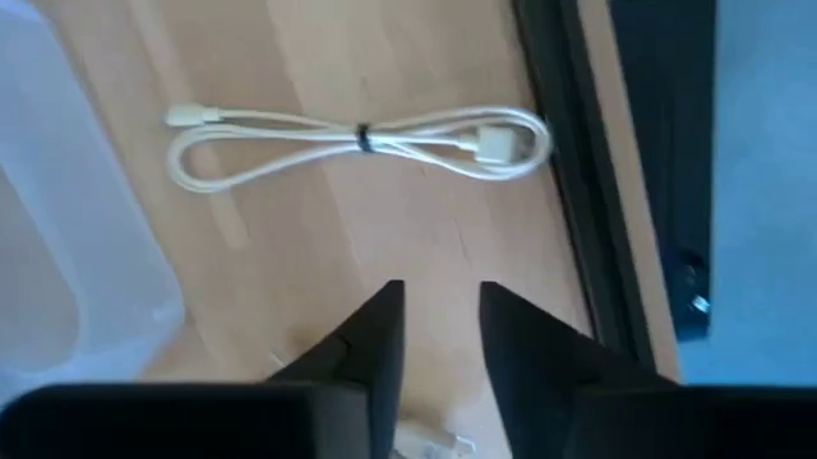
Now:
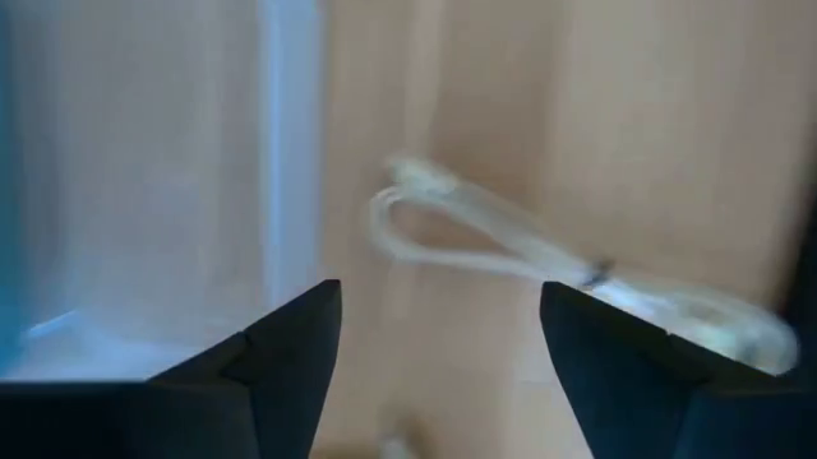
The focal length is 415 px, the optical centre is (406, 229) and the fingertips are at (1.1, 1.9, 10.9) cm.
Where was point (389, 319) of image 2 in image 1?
[232, 252]
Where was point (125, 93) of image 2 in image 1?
out of view
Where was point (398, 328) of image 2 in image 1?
[242, 257]
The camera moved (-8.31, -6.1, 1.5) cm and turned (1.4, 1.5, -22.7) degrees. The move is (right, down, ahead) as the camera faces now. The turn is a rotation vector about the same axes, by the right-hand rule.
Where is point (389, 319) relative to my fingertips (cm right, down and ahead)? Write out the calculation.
Match in image 1: (232, 252)
Lens distortion: small
Corrected for the turn = (232, 252) rotated by (-1.4, -1.5, 22.7) degrees = (222, 190)
Parallax in x = 222 − 389 = -167 px
Pixels from centre = 222 − 406 = -184 px
Depth = (focal length × move right − pixels from centre × move ahead) / parallax = (415 × (-8.31) − (-184) × 1.5) / (-167) = (-3448.65 − (-276)) / (-167) = -3172.65 / (-167) = 19.0 cm
Right of the camera = (x − centre x) × depth / focal length = (389 − 406) × 19.0 / 415 = -0.8 cm
Down from the camera = (y − centre y) × depth / focal length = (319 − 229) × 19.0 / 415 = 4.1 cm
From the fingertips = (right, down, depth) − fingertips = (-0.8, 4.1, 19.0) − (1.1, 1.9, 10.9) = (-1.9, 2.2, 8.1) cm
Would the fingertips close on that exact spot? no
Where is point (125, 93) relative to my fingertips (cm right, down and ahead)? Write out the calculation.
Match in image 1: out of view, so can't triangulate
Depth by eye ≈ 18.7 cm
Right of the camera ≈ -12.8 cm
Down from the camera ≈ -6.2 cm
From the fingertips = (right, down, depth) − fingertips = (-12.8, -6.2, 18.7) − (1.1, 1.9, 10.9) = (-13.9, -8.1, 7.8) cm
Would the fingertips close on that exact spot? no
